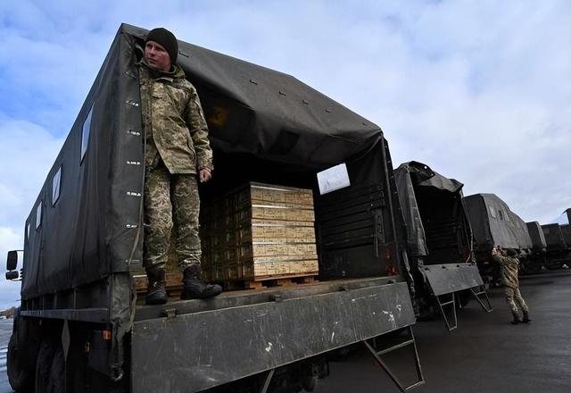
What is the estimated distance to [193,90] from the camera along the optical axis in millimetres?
2910

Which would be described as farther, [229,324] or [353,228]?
[353,228]

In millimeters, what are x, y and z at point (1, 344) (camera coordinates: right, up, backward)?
(-10874, -5650, -14516)

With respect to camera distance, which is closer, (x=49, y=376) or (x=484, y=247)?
(x=49, y=376)

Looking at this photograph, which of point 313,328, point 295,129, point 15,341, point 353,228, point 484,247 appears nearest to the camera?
point 313,328

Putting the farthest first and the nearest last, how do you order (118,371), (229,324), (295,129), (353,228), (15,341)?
(15,341) → (353,228) → (295,129) → (229,324) → (118,371)

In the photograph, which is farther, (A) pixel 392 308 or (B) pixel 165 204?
(A) pixel 392 308

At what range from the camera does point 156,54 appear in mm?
2650

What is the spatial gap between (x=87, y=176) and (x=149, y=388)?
1700 millimetres

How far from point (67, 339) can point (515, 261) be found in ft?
28.6

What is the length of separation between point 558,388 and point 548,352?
1.73m

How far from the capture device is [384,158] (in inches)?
181

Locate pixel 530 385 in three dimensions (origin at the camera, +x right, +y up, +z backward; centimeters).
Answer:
(282, -217, -437)

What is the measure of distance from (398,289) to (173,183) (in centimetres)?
249

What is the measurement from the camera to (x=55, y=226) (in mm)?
4098

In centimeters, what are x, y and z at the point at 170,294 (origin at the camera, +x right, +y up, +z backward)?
(-128, -109, -423)

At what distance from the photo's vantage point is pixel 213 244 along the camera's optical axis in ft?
16.2

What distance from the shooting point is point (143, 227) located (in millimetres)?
2316

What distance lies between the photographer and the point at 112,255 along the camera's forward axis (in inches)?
84.7

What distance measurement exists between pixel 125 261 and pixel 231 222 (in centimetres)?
240

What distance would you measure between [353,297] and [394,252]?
48.7 inches

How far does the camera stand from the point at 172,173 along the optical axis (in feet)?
8.75

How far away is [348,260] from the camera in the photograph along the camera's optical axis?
16.4 feet
